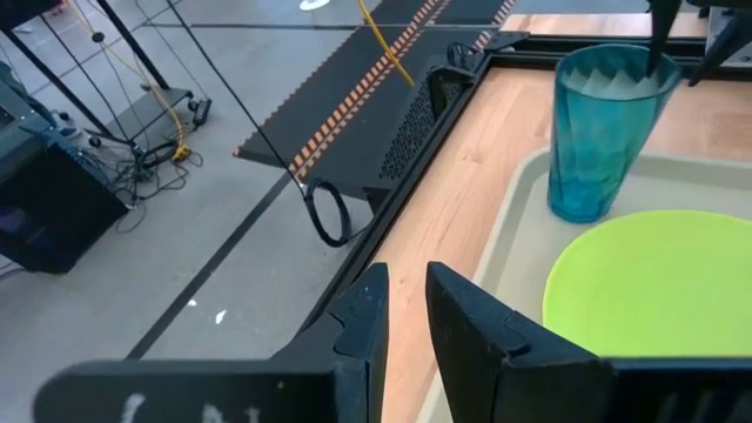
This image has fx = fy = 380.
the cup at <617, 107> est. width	8.1 cm.
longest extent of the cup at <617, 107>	15.9 cm.
